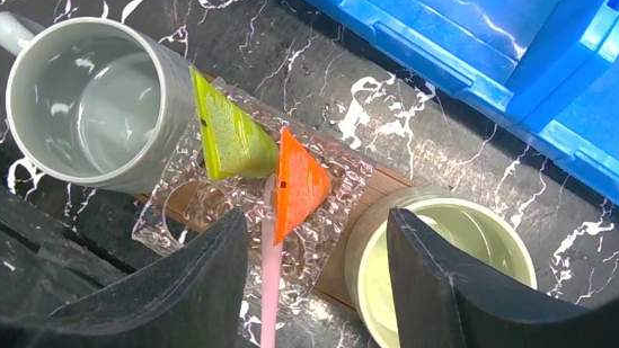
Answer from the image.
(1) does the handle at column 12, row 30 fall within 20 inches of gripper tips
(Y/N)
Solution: Y
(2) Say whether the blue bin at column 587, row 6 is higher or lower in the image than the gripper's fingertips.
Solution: higher
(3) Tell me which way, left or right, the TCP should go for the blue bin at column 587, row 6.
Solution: right
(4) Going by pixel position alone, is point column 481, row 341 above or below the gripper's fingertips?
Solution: below
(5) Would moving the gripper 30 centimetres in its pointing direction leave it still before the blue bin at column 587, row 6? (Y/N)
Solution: N
